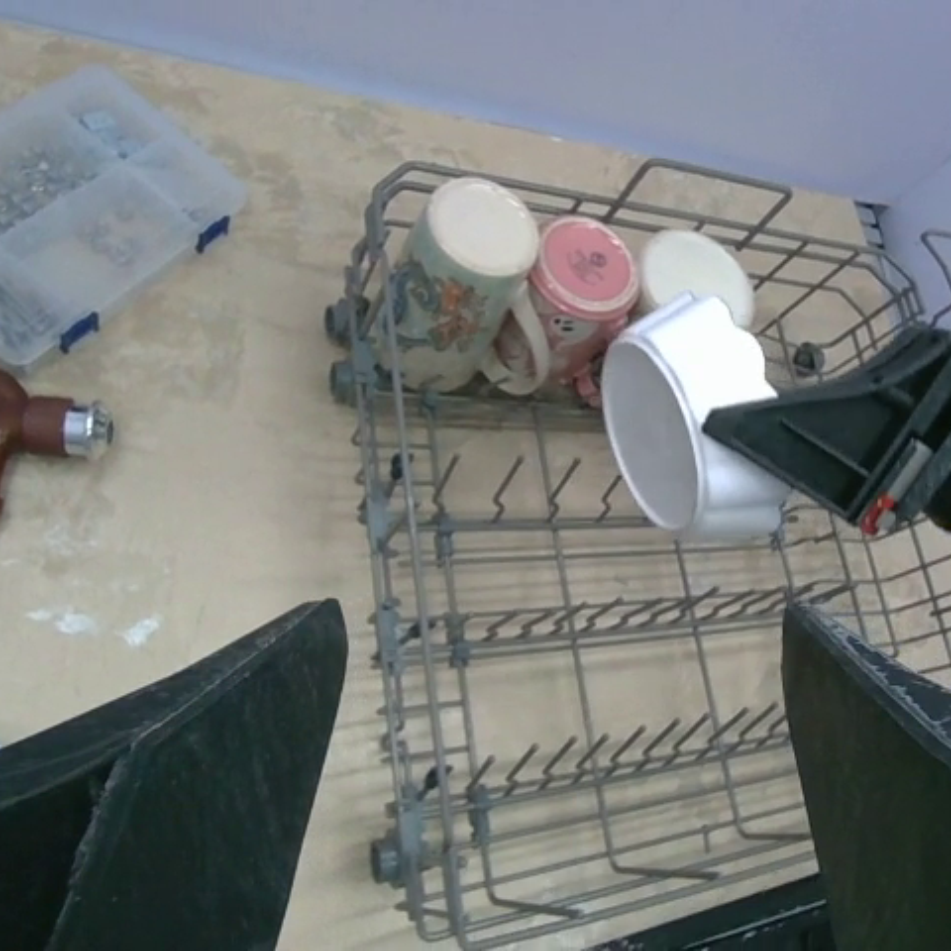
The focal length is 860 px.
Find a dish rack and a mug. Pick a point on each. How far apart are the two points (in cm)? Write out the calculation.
Dish rack: at (595, 801), depth: about 62.4 cm
Mug: at (472, 242), depth: about 52.6 cm
Gap across the image: about 38.8 cm
Depth gap = 62.4 - 52.6 = 9.8 cm
Total distance = sqrt(gap across the image^2 + depth gap^2) = sqrt(38.8^2 + 9.8^2) = 40.0 cm
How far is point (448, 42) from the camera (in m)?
0.722
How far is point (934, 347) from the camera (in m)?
0.398
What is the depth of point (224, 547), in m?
0.564
